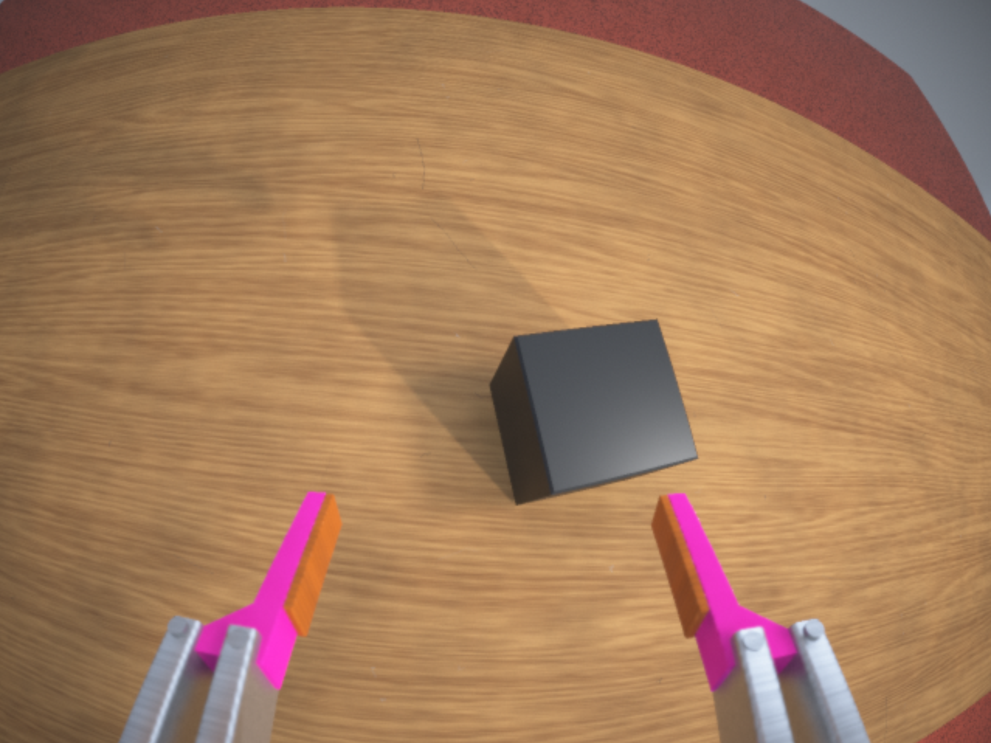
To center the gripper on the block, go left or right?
right
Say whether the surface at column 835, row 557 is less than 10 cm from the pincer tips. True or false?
false
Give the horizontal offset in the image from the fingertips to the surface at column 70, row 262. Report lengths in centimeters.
27.2 cm left
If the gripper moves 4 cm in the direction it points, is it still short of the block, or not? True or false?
true
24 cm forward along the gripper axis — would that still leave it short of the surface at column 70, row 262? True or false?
false
